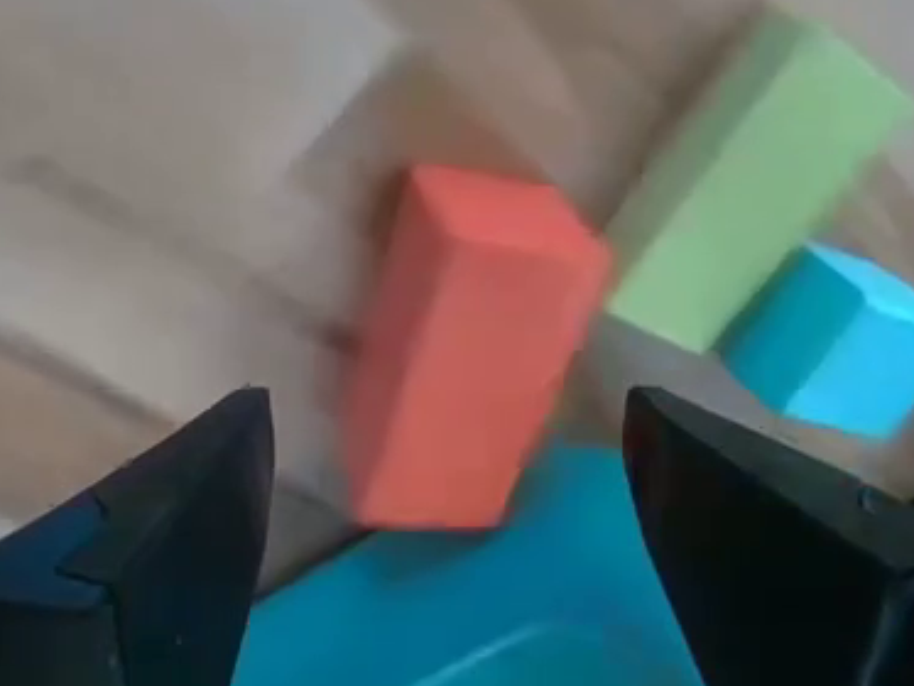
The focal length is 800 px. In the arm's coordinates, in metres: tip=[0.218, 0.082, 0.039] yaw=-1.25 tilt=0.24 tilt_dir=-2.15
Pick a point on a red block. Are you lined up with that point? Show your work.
Red block: pixel (469, 341)
Where the gripper would land: (428, 318)
Error right in the image ≈ 0.007 m
Error up in the image ≈ -0.005 m
Image right, in the arm's axes = (cos(yaw), sin(yaw)) = (cos(-1.25), sin(-1.25)) = (0.315, -0.949)
Image up, in the arm's axes = (-sin(yaw), cos(yaw)) = (0.949, 0.315)
Move = error right × image right + error up × image up = 0.007 × (0.315, -0.949) + (-0.005) × (0.949, 0.315) = (-0.003, -0.008) m
New position = tip + move = (0.218, 0.082) + (-0.003, -0.008) = (0.215, 0.074) m
Length of the move = √((-0.003)² + (-0.008)²) = 0.009 m
Lined up (within 0.02 m)? 0.009 < 0.02, so yes
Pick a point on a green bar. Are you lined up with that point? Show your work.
Green bar: pixel (760, 177)
Where the gripper would land: (428, 318)
Error right in the image ≈ 0.065 m
Error up in the image ≈ 0.013 m
Image right, in the arm's axes = (cos(yaw), sin(yaw)) = (cos(-1.25), sin(-1.25)) = (0.315, -0.949)
Image up, in the arm's axes = (-sin(yaw), cos(yaw)) = (0.949, 0.315)
Move = error right × image right + error up × image up = 0.065 × (0.315, -0.949) + 0.013 × (0.949, 0.315) = (0.033, -0.058) m
New position = tip + move = (0.218, 0.082) + (0.033, -0.058) = (0.251, 0.024) m
Length of the move = √(0.033² + (-0.058)²) = 0.067 m
Lined up (within 0.02 m)? 0.067 ≥ 0.02, so no
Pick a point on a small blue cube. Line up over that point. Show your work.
Small blue cube: pixel (841, 339)
Where the gripper would land: (428, 318)
Error right in the image ≈ 0.081 m
Error up in the image ≈ -0.015 m
Image right, in the arm's axes = (cos(yaw), sin(yaw)) = (cos(-1.25), sin(-1.25)) = (0.315, -0.949)
Image up, in the arm's axes = (-sin(yaw), cos(yaw)) = (0.949, 0.315)
Move = error right × image right + error up × image up = 0.081 × (0.315, -0.949) + (-0.015) × (0.949, 0.315) = (0.011, -0.082) m
New position = tip + move = (0.218, 0.082) + (0.011, -0.082) = (0.229, 0.000) m
Length of the move = √(0.011² + (-0.082)²) = 0.083 m
Already lined up (within 0.02 m)? 0.083 ≥ 0.02, so no
